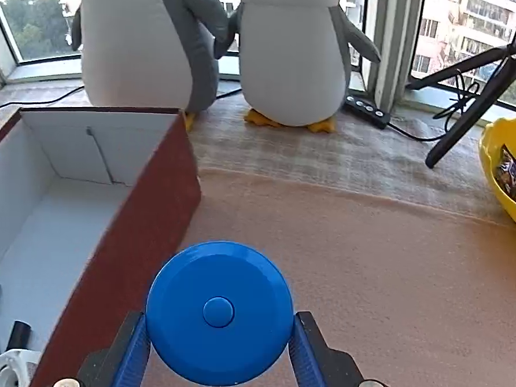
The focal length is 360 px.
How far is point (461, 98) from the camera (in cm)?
31.6
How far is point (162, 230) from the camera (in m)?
0.274
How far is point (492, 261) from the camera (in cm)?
26.3
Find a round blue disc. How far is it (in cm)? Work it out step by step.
Pixel: (217, 305)
Opposite edges: (146, 313), (292, 313)
Apparent size = 292 − 146 = 146 px
Physical size ≈ 4.8 cm
Depth = focal length × physical size ÷ apparent size = 360 × 4.8 ÷ 146 = 11.8 cm
